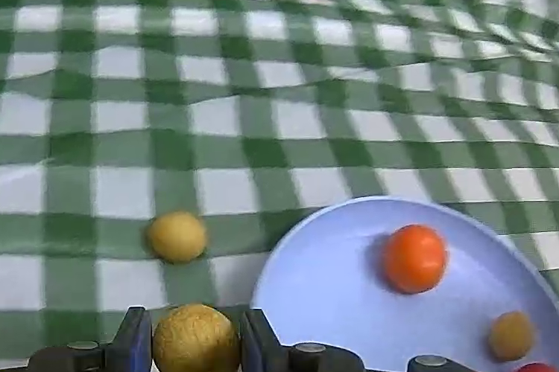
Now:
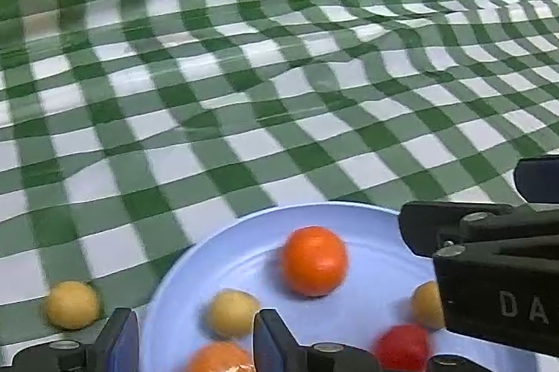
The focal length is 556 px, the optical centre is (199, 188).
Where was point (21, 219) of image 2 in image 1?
[138, 133]
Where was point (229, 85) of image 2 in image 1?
[358, 60]
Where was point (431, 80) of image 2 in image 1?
[538, 117]
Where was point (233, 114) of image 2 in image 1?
[359, 89]
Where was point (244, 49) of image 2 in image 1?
[377, 28]
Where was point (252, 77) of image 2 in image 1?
[380, 59]
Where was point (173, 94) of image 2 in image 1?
[304, 51]
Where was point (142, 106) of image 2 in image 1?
[273, 53]
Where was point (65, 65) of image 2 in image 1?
out of view
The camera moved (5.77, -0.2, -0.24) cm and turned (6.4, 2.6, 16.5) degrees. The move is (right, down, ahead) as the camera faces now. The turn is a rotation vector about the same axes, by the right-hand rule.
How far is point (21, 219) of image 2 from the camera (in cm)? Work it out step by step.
Match in image 1: (138, 133)
Lens distortion: too large to triangulate
Estimated depth ≈ 33.9 cm
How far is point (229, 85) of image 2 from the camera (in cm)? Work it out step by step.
Match in image 1: (358, 60)
Lens distortion: too large to triangulate
Estimated depth ≈ 45.6 cm
